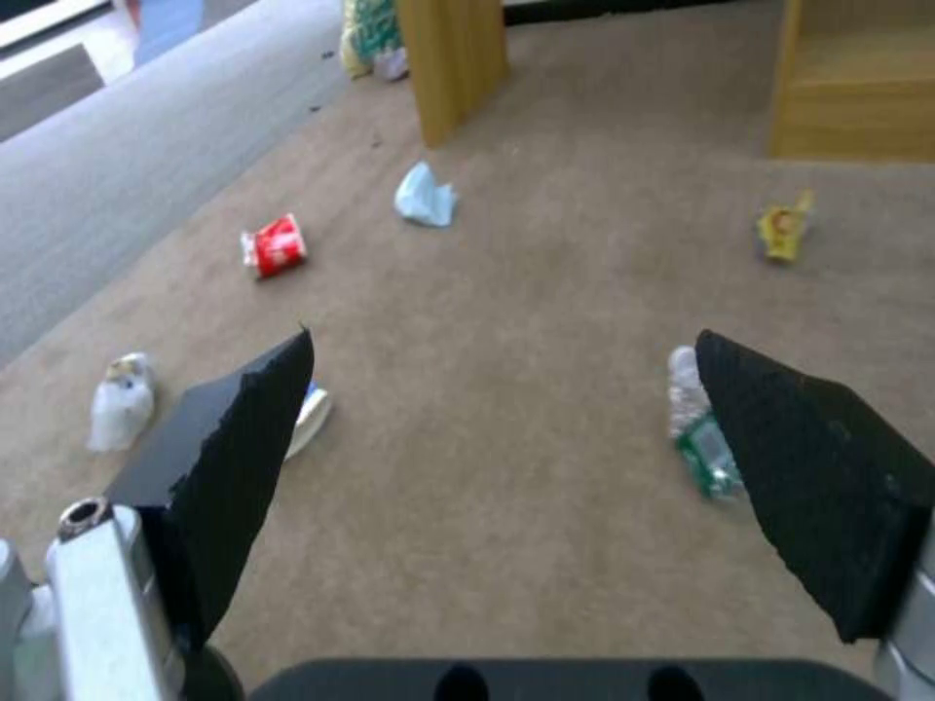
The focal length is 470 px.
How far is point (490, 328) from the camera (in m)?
0.657
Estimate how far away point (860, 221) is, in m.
0.603
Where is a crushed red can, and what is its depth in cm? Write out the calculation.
Position in the image: (274, 249)
Edge pixels: (264, 227), (282, 271)
Size in pixels = √((282 - 264)² + (271 - 227)²) = 48 px
Actual size ≈ 9.4 cm
Depth = focal length × actual size / size in pixels = 470 × 9.4 / 48 = 92.0 cm
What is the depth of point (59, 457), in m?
0.719
